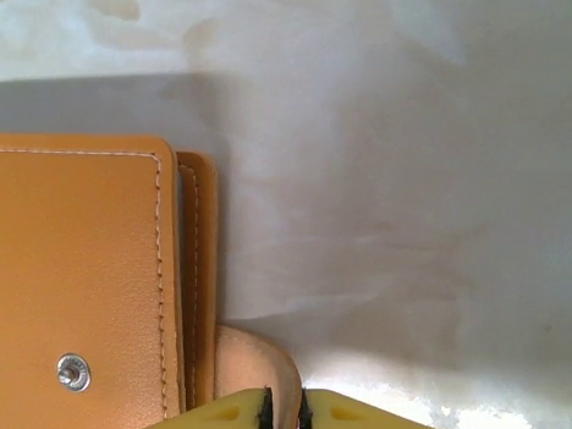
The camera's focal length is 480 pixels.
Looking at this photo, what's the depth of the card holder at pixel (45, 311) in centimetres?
About 10.5 cm

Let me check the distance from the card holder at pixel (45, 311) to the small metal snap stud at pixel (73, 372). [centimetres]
About 1.5 cm

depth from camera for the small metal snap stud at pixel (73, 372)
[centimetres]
About 10.6 cm

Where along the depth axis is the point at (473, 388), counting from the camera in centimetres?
About 10.1 cm

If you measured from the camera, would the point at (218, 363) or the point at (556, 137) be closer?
The point at (556, 137)

